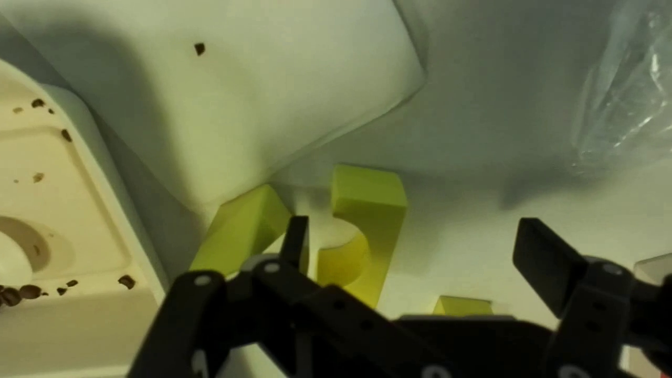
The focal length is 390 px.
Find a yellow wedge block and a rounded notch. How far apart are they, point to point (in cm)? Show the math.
Yellow wedge block: pixel (236, 231), depth ~ 15.7 cm
Rounded notch: pixel (386, 231), depth ~ 16.0 cm
Offset in the image plane ~ 6.2 cm
Depth offset = 16.0 - 15.7 = 0.3 cm
Total distance = sqrt(offset in the image plane**2 + depth offset**2) = sqrt(6.2**2 + 0.3**2) = 6.2 cm
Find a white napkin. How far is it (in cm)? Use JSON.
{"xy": [315, 68], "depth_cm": 15.3}
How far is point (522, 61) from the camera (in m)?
0.155
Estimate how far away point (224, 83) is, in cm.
15.6
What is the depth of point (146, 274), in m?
0.150
